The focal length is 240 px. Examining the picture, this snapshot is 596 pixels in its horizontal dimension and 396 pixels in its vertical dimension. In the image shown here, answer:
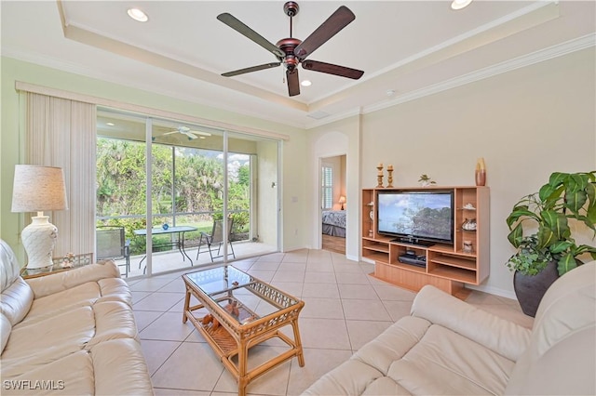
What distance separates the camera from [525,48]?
2512 millimetres

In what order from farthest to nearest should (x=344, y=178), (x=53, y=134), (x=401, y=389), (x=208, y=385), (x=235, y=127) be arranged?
(x=344, y=178)
(x=235, y=127)
(x=53, y=134)
(x=208, y=385)
(x=401, y=389)

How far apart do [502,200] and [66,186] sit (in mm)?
5210

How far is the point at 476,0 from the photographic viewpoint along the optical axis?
211 centimetres

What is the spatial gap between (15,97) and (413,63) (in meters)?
4.52

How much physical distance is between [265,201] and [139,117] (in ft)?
8.50

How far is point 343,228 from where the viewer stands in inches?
256

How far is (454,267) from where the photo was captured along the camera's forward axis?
3148 millimetres

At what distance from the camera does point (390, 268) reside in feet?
11.4

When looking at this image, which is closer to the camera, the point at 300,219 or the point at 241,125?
the point at 241,125

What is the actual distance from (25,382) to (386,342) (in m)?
1.65

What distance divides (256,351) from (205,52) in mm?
3224

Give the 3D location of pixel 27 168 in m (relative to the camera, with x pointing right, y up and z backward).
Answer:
(-2.44, 0.26, -2.19)

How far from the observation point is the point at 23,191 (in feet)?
7.06

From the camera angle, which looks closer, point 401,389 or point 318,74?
point 401,389

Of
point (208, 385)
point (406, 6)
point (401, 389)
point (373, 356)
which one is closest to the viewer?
point (401, 389)

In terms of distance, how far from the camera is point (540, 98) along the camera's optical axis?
2658 mm

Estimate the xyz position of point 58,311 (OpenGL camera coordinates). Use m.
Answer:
(-1.63, -0.78, -1.65)

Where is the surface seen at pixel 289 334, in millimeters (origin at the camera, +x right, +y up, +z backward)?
(-79, -1224, -2178)

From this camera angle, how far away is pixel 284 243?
200 inches

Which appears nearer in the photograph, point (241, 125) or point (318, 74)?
point (318, 74)

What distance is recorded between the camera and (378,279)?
3.54 meters

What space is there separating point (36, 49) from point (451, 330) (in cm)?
452
